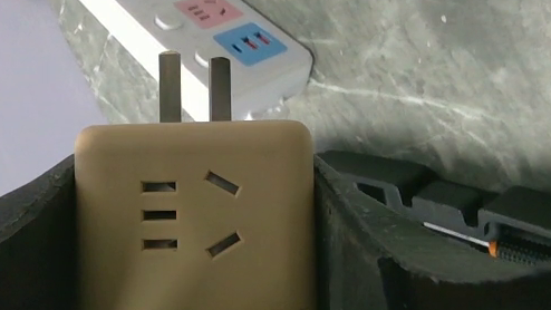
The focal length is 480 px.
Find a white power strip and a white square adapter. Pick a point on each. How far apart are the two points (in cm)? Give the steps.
White power strip: pixel (161, 6), depth ≈ 31.1 cm
White square adapter: pixel (196, 296), depth ≈ 10.7 cm
Difference in the image plane ≈ 11.2 cm
Depth difference = 31.1 - 10.7 = 20.4 cm
Total distance = √(difference in the image plane² + depth difference²) = √(11.2² + 20.4²) = 23.3 cm
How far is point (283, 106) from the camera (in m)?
0.343
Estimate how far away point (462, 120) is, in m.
0.230
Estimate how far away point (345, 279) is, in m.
0.094
